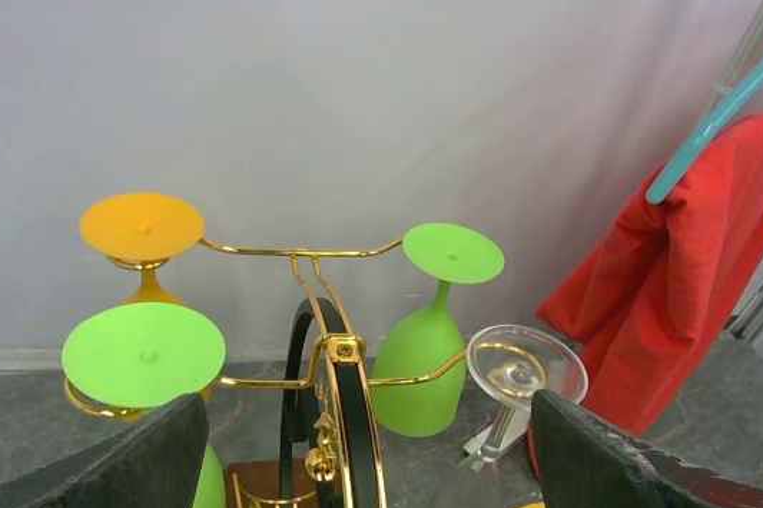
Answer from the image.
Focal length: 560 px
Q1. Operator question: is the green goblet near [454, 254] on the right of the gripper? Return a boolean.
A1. true

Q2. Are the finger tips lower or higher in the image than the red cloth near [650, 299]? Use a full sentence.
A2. In the image, the finger tips appear lower than the red cloth near [650, 299].

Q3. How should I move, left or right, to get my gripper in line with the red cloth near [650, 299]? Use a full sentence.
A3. The red cloth lies to the gripper's right.

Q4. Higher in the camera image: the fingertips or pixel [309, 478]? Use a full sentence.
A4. In the camera image, the fingertips appear higher than pixel [309, 478].

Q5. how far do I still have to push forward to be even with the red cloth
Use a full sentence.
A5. Along the tool axis, the red cloth sits beyond the tool tip by 203 mm.

